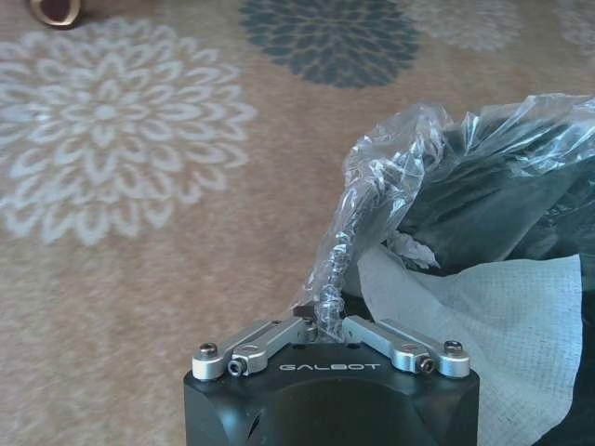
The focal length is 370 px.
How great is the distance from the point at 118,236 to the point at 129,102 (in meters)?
0.234

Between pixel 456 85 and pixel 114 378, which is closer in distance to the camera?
pixel 114 378

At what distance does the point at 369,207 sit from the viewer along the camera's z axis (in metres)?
0.185

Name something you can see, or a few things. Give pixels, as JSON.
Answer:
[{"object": "clear liner bag", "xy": [390, 177]}]

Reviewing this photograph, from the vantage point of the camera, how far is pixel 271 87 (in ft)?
2.100

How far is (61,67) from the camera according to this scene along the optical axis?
0.585m

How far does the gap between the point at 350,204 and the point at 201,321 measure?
32.7 cm

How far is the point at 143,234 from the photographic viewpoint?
483 millimetres

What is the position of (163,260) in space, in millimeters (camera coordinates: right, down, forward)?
(-176, 42, 471)

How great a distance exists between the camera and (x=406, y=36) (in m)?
0.772

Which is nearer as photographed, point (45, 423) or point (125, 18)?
point (45, 423)

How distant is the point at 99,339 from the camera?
0.417m

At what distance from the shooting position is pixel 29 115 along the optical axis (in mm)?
534

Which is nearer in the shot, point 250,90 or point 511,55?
point 250,90

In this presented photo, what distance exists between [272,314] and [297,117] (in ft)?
1.100

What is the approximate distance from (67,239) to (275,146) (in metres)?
0.319

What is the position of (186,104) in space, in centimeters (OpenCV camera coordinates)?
(-18.4, -20.1, 59.2)

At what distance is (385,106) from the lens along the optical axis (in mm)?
666
